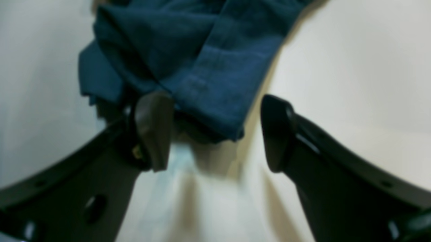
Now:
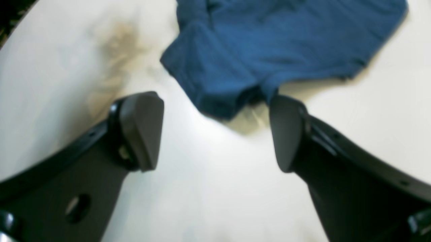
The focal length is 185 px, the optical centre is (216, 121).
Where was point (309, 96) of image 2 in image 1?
hidden
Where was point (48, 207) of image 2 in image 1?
on the gripper
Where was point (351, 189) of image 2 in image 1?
on the gripper
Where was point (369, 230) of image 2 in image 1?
on the gripper
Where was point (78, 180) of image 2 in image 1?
on the gripper
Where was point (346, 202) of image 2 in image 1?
on the gripper
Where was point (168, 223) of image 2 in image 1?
out of view
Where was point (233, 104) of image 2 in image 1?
moved
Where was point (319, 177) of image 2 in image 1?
on the gripper
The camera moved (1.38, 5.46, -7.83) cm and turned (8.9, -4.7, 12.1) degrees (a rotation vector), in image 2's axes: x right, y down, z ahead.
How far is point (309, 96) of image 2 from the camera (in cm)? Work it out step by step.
Same point in image 1: hidden, so can't triangulate
Depth by eye ≈ 23.0 cm
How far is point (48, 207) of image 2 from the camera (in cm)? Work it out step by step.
Same point in image 1: it moves with the camera, so can't triangulate
Depth by eye ≈ 4.8 cm
